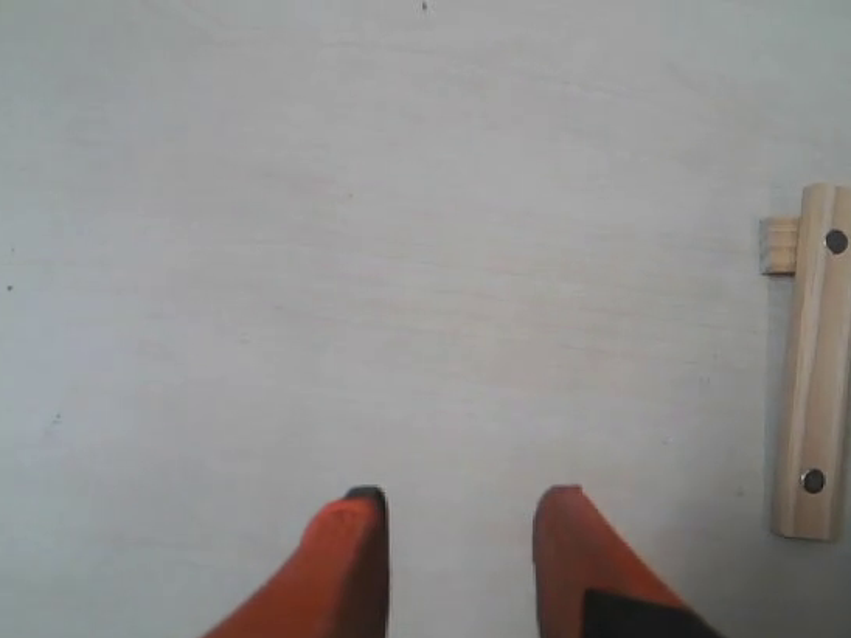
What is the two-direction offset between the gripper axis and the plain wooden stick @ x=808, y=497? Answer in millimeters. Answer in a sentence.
The sideways and vertical offset from the gripper's axis to the plain wooden stick @ x=808, y=497 is 105 millimeters to the right and 56 millimeters down.
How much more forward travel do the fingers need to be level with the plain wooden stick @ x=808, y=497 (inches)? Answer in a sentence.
The gripper's remaining advance to be level with the plain wooden stick @ x=808, y=497 is 4.0 inches.
